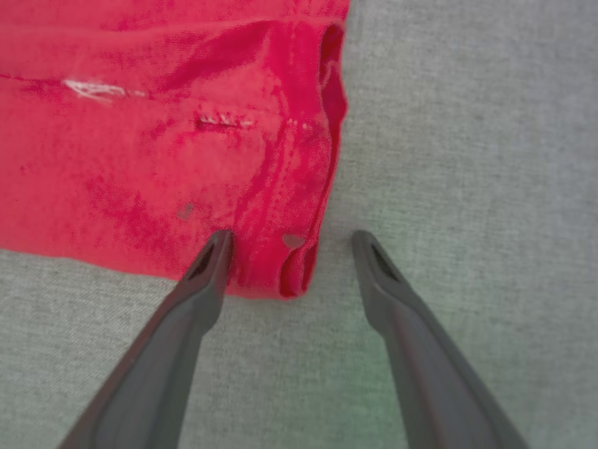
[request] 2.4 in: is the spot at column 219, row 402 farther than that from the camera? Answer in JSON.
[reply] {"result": true}
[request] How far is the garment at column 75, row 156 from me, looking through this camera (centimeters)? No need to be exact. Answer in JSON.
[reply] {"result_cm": 10}
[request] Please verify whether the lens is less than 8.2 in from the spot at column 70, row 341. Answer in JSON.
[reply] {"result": true}
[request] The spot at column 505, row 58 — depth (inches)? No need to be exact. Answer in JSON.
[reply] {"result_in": 4}
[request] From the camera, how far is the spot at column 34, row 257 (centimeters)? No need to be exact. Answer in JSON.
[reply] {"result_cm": 10}
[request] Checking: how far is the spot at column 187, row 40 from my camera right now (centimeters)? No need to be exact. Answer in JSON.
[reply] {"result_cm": 9}
